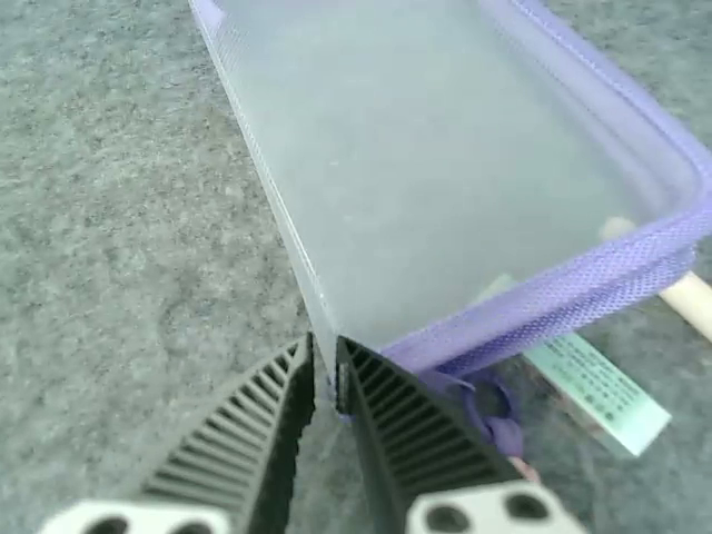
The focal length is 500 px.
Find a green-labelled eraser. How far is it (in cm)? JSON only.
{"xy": [595, 389], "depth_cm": 14.2}
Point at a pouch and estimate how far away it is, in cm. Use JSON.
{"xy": [445, 167], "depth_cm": 19.3}
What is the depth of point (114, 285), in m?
0.18
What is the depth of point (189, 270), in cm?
18.1
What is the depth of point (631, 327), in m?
0.17
